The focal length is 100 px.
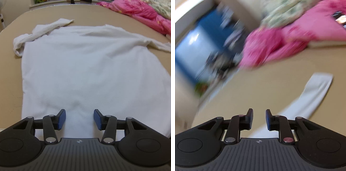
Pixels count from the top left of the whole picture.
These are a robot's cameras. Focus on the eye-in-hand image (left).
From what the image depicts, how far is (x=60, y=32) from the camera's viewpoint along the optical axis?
0.33m

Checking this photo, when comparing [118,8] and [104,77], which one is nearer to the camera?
[104,77]

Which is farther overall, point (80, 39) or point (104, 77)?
point (80, 39)

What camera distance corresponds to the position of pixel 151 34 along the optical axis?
54.9 centimetres

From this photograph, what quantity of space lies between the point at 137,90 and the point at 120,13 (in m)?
1.15

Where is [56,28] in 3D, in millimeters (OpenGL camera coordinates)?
(-118, 241, -353)

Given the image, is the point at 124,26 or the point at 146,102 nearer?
the point at 146,102

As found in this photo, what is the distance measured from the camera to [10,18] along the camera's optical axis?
3.700 feet

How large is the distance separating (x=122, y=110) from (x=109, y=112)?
0.03 metres

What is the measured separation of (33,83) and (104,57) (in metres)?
0.18

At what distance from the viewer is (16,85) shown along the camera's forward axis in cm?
18.9

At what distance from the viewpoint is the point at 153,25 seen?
2.314ft

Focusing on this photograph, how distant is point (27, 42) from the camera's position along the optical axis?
26.1 centimetres

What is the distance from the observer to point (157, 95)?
0.19 meters

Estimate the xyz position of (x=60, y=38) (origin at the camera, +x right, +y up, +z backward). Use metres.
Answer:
(-0.082, 0.157, -0.293)

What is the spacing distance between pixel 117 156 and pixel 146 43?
45.7cm

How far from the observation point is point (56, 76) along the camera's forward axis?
198mm

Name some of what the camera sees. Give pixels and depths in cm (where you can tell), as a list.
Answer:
- white shirt [83, 63]: 22.8 cm
- pink quilt [149, 15]
